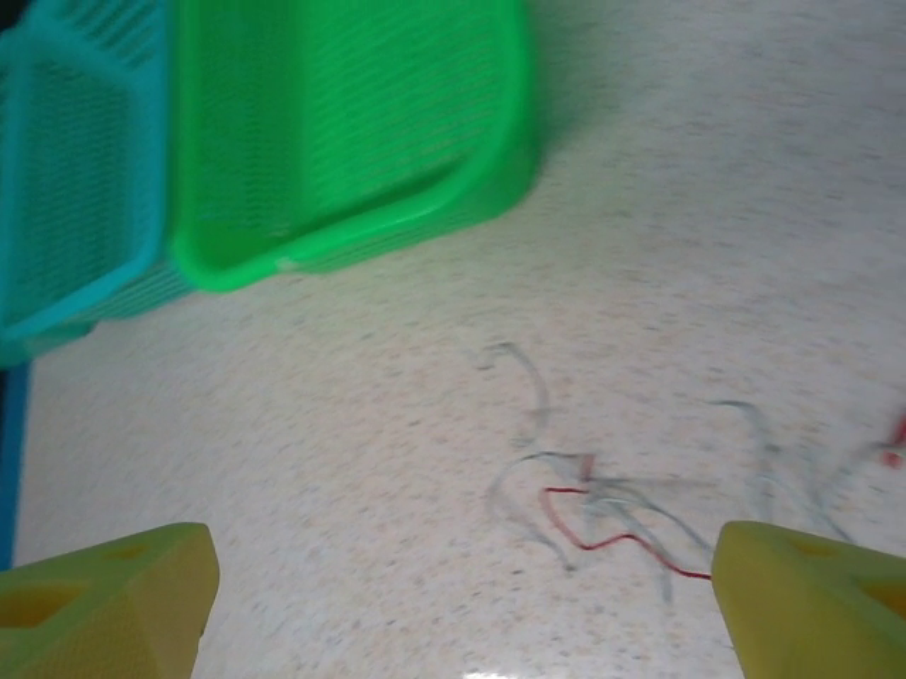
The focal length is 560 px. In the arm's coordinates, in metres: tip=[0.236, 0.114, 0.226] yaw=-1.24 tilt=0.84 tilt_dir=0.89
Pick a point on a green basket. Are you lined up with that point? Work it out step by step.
Green basket: pixel (350, 130)
Going straight down, the gripper lands at: (687, 495)
Gap right in the picture ≈ -0.214 m
Gap up in the picture ≈ 0.271 m
Picture right, in the arm's axes = (cos(yaw), sin(yaw)) = (cos(-1.24), sin(-1.24)) = (0.325, -0.946)
Picture up, in the arm's axes = (-sin(yaw), cos(yaw)) = (0.946, 0.325)
Move = gap right · picture right + gap up · picture up = -0.214 · (0.325, -0.946) + 0.271 · (0.946, 0.325) = (0.187, 0.291) m
New position = tip + move = (0.236, 0.114) + (0.187, 0.291) = (0.423, 0.405) m
Length of the move = √(0.187² + 0.291²) = 0.346 m
Lined up (within 0.02 m)? 0.346 ≥ 0.02, so no
